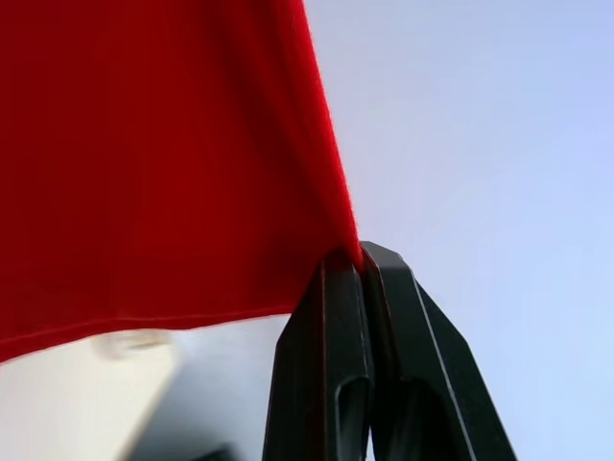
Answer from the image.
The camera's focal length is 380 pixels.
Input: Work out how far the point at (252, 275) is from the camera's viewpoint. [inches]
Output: The camera is 4.0 inches from the point at (252, 275).
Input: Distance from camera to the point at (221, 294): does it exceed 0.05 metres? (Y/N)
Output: Y
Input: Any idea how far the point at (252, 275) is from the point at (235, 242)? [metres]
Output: Just about 0.010 metres.
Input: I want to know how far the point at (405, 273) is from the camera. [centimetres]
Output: Around 7.5 centimetres.
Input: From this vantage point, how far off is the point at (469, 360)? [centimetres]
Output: Somewhere near 6.3 centimetres.
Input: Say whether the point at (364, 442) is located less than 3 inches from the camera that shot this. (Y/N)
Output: Y
